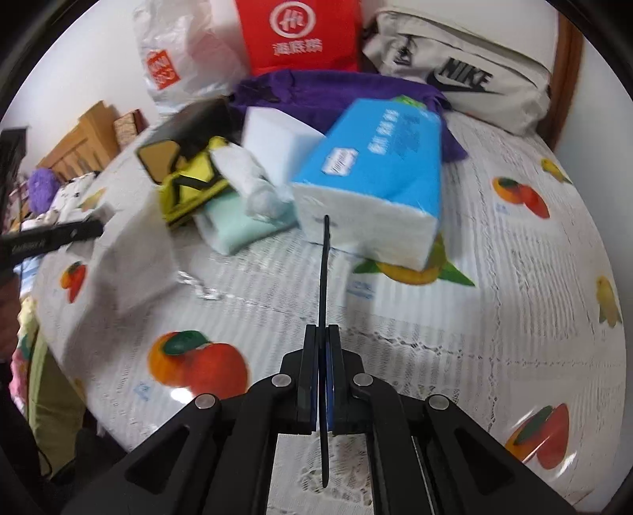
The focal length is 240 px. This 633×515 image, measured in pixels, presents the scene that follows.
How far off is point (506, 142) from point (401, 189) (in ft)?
1.06

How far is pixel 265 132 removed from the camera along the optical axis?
16.5 centimetres

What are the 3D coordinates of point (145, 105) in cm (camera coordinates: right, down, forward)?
(-62.1, -57.8, 53.9)

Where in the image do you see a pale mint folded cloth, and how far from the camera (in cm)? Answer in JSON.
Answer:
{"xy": [237, 229], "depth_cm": 17.3}

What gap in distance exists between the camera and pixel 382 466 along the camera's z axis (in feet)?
0.14

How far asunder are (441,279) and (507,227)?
10.1cm

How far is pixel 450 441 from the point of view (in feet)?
0.15

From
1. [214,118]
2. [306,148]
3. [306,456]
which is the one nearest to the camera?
[306,456]

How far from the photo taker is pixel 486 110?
0.28 meters

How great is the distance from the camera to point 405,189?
0.12 meters

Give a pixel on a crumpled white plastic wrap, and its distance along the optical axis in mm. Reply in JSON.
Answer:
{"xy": [253, 185], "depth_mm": 164}

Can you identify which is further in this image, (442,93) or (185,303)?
(442,93)

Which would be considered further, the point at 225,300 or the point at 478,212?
the point at 478,212

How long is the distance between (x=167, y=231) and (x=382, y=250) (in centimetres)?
19.5

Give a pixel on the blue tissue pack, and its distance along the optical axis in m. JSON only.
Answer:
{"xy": [379, 170], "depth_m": 0.129}

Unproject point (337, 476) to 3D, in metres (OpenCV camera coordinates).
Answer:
(0.008, 0.110, 0.095)

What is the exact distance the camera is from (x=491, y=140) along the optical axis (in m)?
0.26

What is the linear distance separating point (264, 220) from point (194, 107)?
22.3 centimetres

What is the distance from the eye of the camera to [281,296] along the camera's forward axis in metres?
0.16

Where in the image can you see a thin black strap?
[325,277]

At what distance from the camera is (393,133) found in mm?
151
